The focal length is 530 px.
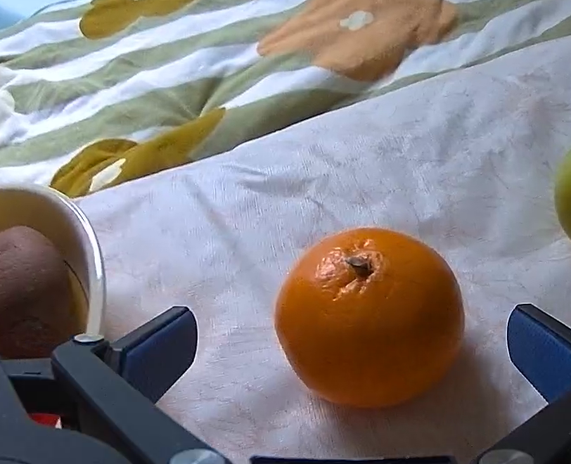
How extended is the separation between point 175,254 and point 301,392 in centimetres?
9.1

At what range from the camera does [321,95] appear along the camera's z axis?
0.603 meters

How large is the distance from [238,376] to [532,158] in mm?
164

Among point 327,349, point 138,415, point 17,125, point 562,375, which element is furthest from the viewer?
point 17,125

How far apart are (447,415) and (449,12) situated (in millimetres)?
672

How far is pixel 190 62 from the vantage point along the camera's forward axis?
73.3 centimetres

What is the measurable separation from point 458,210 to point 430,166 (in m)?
0.030

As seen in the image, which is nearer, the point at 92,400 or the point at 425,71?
the point at 92,400

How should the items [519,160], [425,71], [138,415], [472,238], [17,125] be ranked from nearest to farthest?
[138,415] → [472,238] → [519,160] → [425,71] → [17,125]

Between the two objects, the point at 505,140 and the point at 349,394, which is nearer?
the point at 349,394

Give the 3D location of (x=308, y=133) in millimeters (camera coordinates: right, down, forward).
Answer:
(12, -52, 276)

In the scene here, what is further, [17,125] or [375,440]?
[17,125]

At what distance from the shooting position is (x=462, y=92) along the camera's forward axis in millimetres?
275

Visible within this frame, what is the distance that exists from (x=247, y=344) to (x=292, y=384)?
0.99 inches

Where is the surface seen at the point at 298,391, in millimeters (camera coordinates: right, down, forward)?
(4, 56, 180)

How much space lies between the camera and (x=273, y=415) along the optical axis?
176mm

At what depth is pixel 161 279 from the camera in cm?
22.8

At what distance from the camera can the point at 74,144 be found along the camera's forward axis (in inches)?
26.67

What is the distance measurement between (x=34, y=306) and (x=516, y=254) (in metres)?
0.194

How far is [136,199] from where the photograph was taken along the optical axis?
0.876ft

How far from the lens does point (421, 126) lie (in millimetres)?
258

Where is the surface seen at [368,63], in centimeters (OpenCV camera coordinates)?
(10.3, -21.3, 63.5)

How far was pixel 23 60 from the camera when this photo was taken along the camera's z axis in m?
0.862
